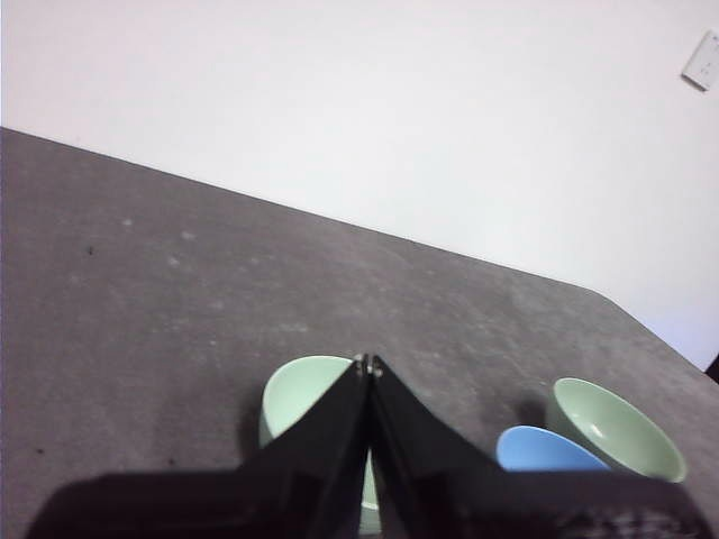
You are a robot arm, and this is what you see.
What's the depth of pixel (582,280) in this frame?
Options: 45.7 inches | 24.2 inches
45.7 inches
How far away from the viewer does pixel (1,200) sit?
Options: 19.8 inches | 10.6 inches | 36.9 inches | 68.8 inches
19.8 inches
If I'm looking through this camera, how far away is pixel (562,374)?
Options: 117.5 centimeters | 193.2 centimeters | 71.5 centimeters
71.5 centimeters
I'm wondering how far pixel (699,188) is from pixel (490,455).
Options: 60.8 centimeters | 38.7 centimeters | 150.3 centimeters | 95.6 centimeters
95.6 centimeters
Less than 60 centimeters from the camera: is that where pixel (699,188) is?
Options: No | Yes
No
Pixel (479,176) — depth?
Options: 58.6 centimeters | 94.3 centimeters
94.3 centimeters
